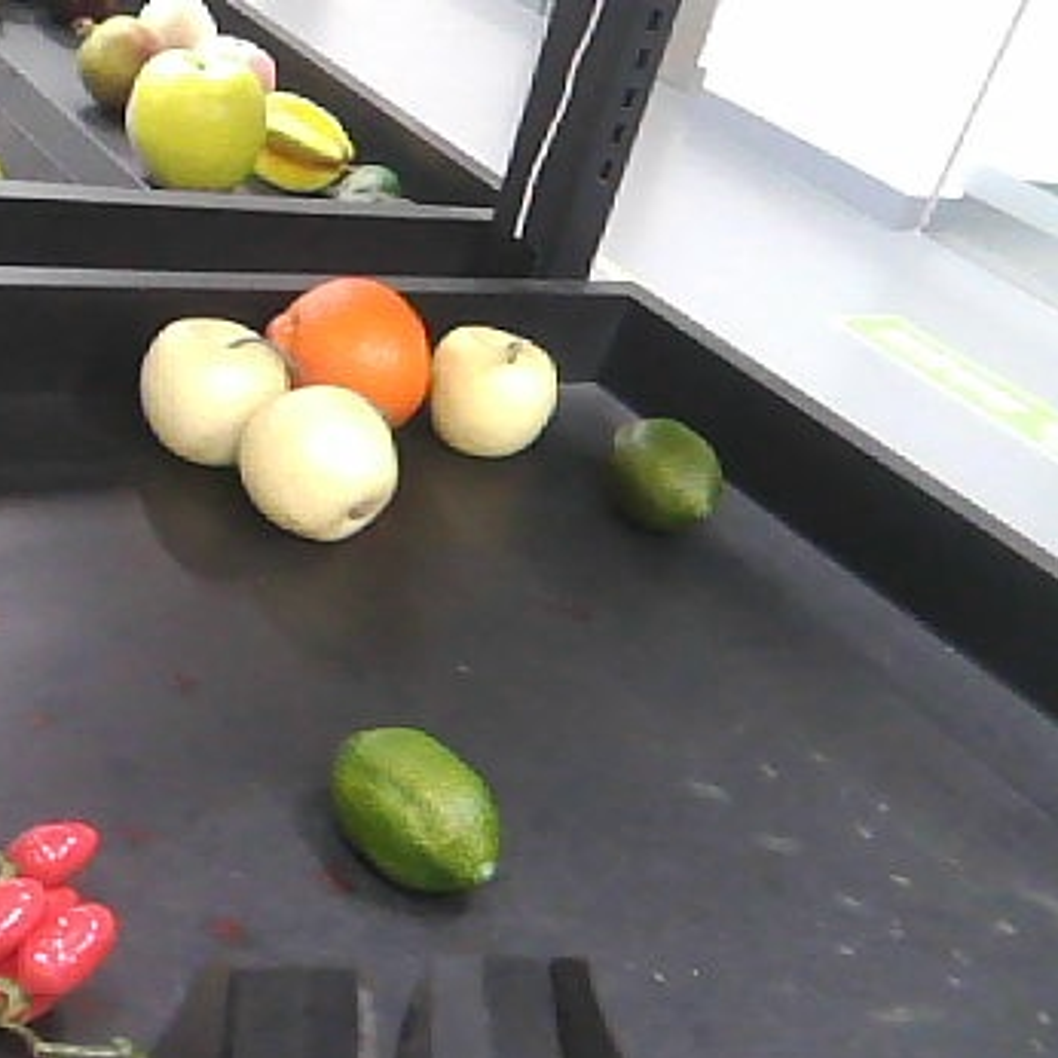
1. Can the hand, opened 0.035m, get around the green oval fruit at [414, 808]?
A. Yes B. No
B
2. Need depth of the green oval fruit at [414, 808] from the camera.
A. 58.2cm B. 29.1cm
A
